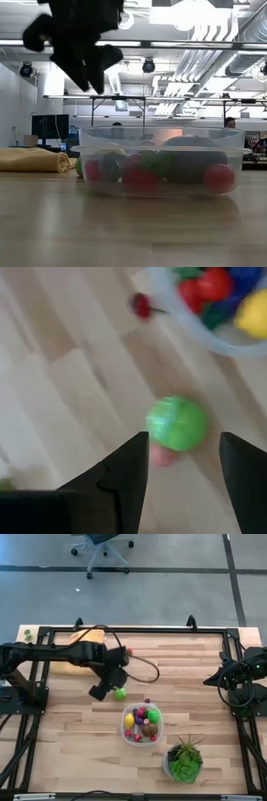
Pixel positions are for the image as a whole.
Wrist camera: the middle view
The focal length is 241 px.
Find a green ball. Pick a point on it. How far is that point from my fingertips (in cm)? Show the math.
Where the fingertips would meet: at (189, 444), depth ≈ 11.0 cm
Green ball: at (176, 422), depth ≈ 20.6 cm
Ahead = object depth - fingertip depth = 20.6 - 11.0 = 9.6 cm
Right of the fingertips ≈ -0.2 cm
Down from the fingertips ≈ -0.2 cm
Distance = sqrt(ahead^2 + right^2 + down^2) = sqrt(9.6^2 + (-0.2)^2 + (-0.2)^2) = 9.6 cm
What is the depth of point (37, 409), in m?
0.259
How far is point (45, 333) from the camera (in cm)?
25.7
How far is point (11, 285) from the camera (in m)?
0.260
